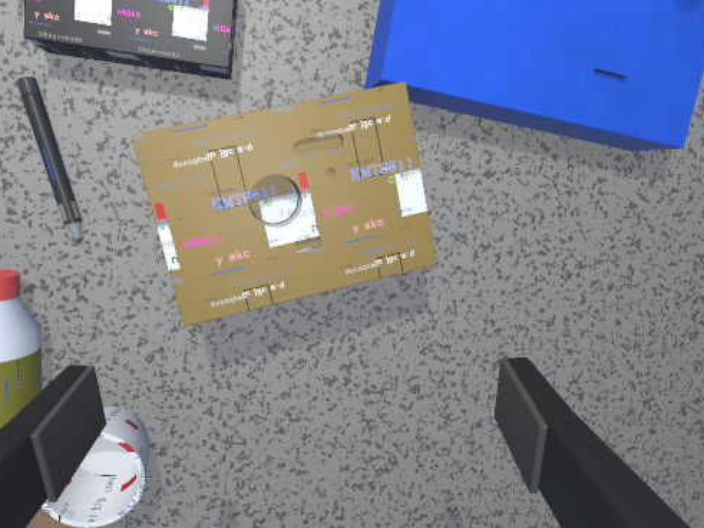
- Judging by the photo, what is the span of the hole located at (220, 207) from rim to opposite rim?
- 0.6 cm
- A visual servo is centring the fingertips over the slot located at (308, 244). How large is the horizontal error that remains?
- 2.5 cm
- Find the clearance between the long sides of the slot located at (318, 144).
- 0.8 cm
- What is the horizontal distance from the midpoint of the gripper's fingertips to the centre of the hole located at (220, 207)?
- 4.4 cm
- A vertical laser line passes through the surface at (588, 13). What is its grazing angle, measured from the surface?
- 90°
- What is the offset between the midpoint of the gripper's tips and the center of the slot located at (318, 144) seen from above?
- 7.3 cm
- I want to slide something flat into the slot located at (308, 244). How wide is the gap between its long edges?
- 0.6 cm
